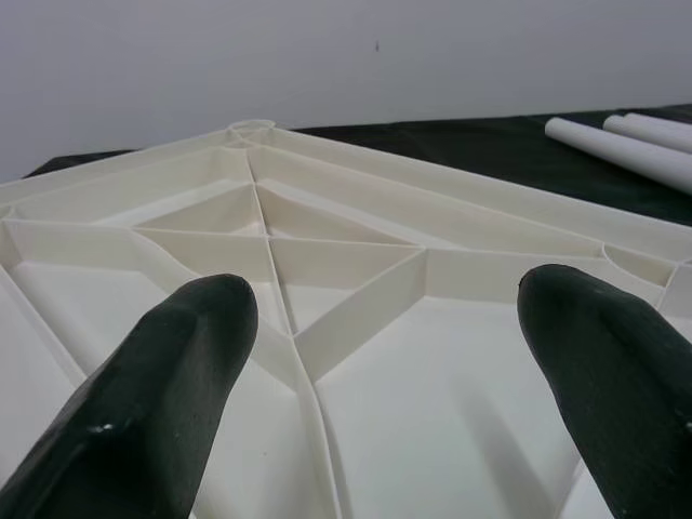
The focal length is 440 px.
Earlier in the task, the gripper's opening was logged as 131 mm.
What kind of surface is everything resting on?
It is a dark, nearly black surface in front of a pale wall.

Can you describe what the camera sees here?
A large off-white panel with raised walls dividing it into compartments fills most of the view, with two dark gripper fingers reaching over it from the bottom. Some white cylindrical rods or tubes lie at the right on a dark surface. A plain pale wall is behind everything.

Determine whether the ribs @ (325,325) or the spot at (387,37) is closer to the camera.
the ribs @ (325,325)

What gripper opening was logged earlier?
131 mm

